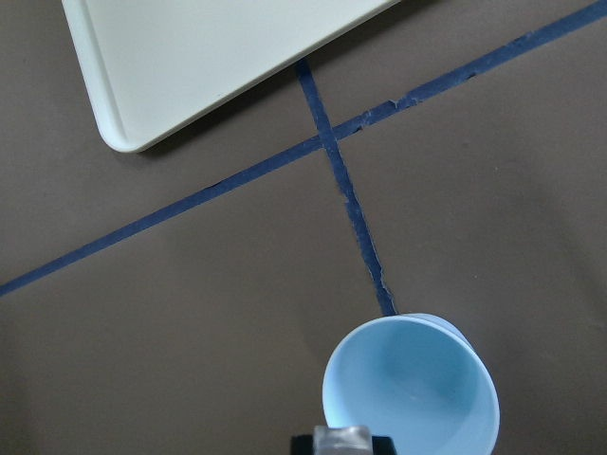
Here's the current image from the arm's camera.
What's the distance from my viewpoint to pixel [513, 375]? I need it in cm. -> 25 centimeters
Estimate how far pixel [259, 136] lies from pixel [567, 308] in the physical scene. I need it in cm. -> 22 centimeters
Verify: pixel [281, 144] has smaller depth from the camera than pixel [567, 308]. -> no
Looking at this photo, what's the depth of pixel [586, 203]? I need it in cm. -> 24 centimeters
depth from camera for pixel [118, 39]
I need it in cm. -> 37 centimeters
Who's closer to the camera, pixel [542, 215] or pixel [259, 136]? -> pixel [542, 215]
